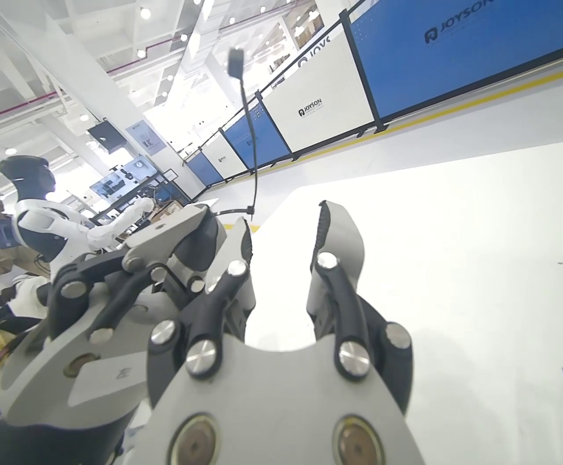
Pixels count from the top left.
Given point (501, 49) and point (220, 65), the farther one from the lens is point (220, 65).
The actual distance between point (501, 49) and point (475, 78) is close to twenty centimetres.
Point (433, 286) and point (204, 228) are twenty-seven centimetres apart.
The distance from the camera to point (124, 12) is three hundred fifty-four centimetres.
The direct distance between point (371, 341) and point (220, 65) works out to six hundred seventy-nine centimetres.
